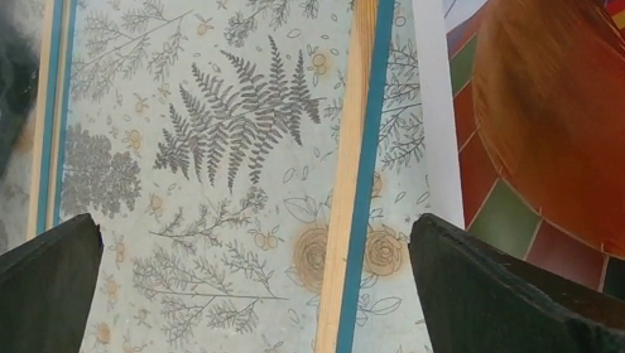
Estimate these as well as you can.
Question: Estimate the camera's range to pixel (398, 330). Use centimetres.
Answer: 31.9

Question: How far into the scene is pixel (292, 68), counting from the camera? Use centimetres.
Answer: 35.2

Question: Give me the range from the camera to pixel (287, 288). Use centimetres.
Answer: 35.9

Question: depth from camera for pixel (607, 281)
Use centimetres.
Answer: 26.1

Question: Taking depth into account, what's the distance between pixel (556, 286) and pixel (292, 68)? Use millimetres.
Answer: 274

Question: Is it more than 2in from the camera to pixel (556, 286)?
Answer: Yes.

